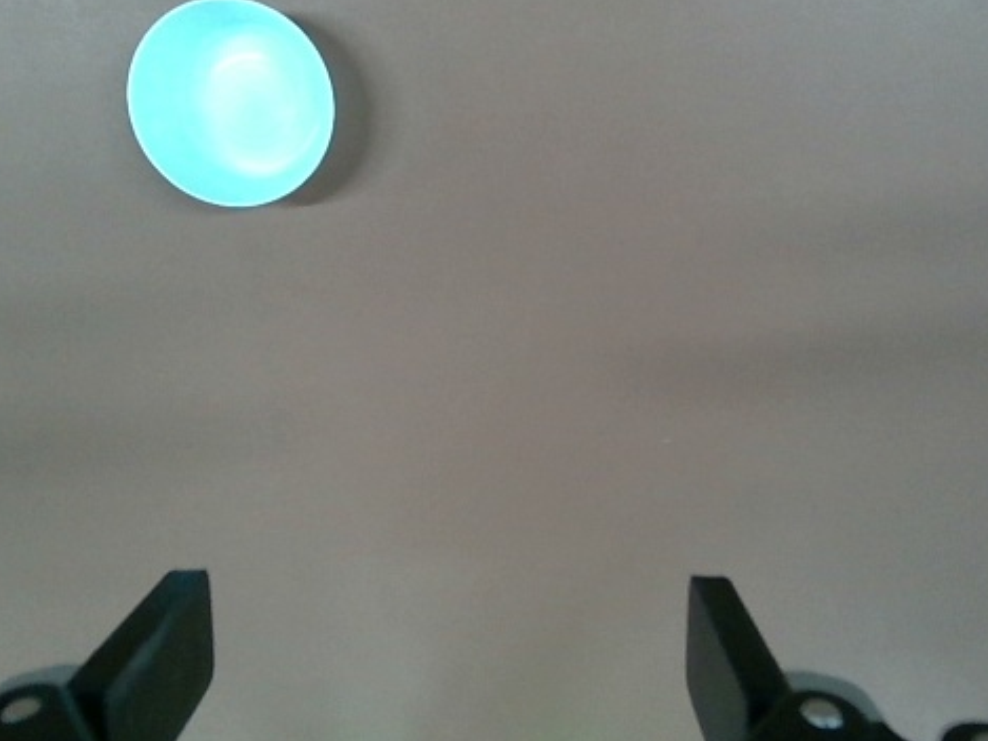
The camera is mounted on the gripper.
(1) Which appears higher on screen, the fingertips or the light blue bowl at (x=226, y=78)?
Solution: the light blue bowl at (x=226, y=78)
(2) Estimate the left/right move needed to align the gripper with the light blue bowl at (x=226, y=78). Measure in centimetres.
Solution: 16.3cm left
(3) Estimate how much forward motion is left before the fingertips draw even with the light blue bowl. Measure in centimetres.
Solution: 36.3cm
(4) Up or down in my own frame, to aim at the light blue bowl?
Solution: up
